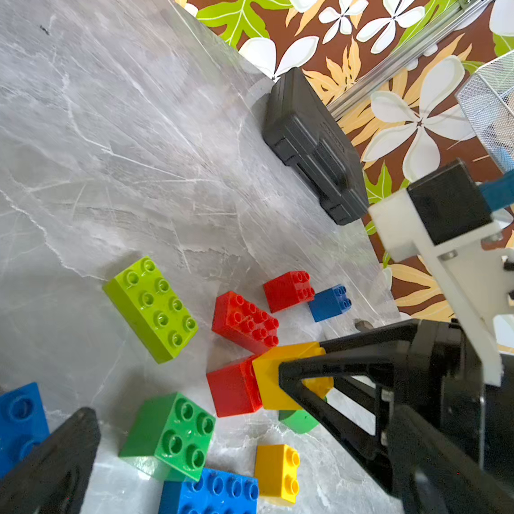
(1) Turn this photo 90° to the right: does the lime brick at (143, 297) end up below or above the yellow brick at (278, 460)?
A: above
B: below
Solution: A: above
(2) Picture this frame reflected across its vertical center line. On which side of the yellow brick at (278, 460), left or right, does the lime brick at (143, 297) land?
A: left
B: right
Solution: B: right
